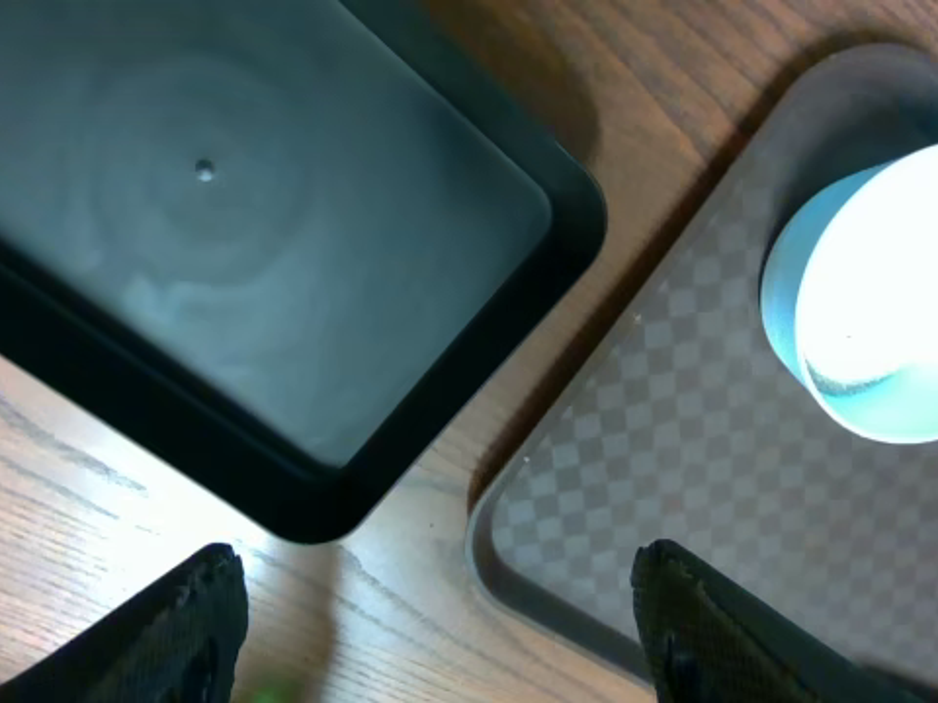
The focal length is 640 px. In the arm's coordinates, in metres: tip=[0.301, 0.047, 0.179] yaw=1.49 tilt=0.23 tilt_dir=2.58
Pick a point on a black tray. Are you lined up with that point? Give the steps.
Black tray: at (298, 432)
Spot straight below the gripper: (386, 320)
Offset right in the picture ≈ -0.041 m
Offset up in the picture ≈ -0.052 m
Picture right, in the arm's axes = (cos(yaw), sin(yaw)) = (cos(1.49), sin(1.49)) = (0.081, 0.997)
Picture up, in the arm's axes = (-sin(yaw), cos(yaw)) = (-0.997, 0.081)
Move = offset right · picture right + offset up · picture up = -0.041 · (0.081, 0.997) + (-0.052) · (-0.997, 0.081) = (0.049, -0.045) m
Goal = tip + move = (0.301, 0.047) + (0.049, -0.045) = (0.350, 0.002) m
Length of the move = √(0.049² + (-0.045)²) = 0.067 m
Lined up (within 0.02 m)? 0.067 ≥ 0.02, so no
